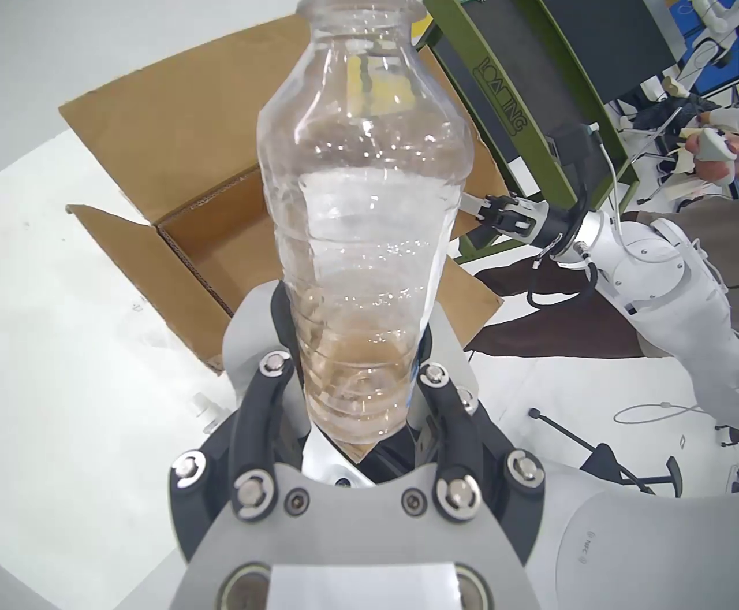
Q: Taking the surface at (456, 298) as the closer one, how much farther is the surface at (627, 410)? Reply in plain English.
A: About 1.461 m.
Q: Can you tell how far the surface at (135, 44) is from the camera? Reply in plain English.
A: Estimated at 0.932 m.
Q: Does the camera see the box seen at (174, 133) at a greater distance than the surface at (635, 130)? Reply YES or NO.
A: NO
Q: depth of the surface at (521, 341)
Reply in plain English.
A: 0.904 m.
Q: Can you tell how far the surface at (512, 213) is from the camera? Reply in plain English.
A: About 0.341 m from the camera.
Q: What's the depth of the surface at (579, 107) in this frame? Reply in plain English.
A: I'd say 0.698 m.
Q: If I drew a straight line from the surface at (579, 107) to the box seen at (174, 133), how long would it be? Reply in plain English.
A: The distance is about 0.970 m.
